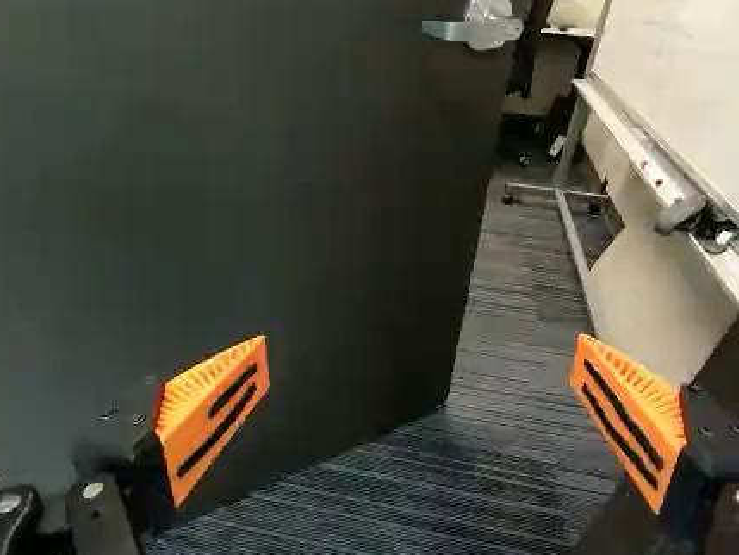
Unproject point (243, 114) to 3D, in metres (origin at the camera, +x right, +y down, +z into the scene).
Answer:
(-0.176, -0.230, 0.583)

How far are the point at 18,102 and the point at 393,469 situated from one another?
1039 mm

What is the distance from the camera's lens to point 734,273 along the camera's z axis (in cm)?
67.1

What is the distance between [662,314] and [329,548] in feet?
3.467

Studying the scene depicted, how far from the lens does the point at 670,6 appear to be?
105.8 centimetres

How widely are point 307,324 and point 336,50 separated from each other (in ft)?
1.678

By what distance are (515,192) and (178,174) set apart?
202.0 cm

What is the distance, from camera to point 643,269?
4.170 ft

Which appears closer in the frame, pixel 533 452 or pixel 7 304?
pixel 7 304

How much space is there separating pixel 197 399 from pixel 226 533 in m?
1.051

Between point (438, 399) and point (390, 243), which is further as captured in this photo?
point (438, 399)

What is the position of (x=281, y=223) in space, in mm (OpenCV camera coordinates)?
(-147, -93, 705)

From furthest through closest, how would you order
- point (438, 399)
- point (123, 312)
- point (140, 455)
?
point (438, 399), point (123, 312), point (140, 455)

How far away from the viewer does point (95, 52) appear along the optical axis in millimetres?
500

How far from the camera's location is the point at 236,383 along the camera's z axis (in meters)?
0.171

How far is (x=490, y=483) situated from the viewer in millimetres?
1067

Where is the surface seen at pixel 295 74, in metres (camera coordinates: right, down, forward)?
(-0.104, -0.287, 0.575)

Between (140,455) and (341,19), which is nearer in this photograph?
(140,455)

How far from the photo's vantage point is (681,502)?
4.28 inches

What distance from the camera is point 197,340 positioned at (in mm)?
781

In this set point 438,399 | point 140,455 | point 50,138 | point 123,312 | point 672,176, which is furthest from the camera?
point 438,399

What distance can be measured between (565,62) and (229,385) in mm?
3496

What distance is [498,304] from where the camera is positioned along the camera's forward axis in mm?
1553
